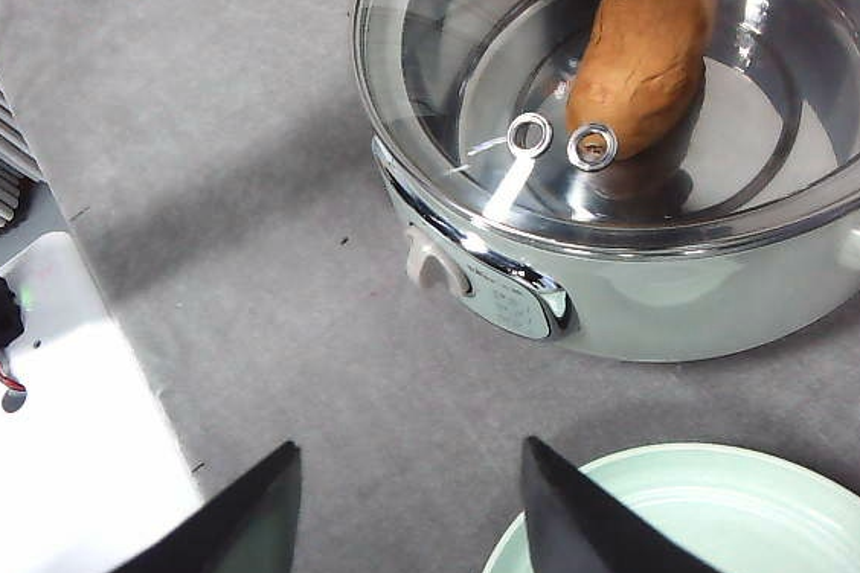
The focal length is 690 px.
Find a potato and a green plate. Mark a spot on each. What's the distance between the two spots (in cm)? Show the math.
Potato: at (636, 83), depth ≈ 29.1 cm
Green plate: at (782, 529), depth ≈ 29.7 cm
Difference across the image ≈ 20.0 cm
Depth difference = 29.7 − 29.1 = 0.6 cm
Straight-line distance = √(difference across the image² + depth difference²) = √(20.0² + 0.6²) = 20.0 cm
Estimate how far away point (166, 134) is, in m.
0.499
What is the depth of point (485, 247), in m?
0.261
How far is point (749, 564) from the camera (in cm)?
29.9
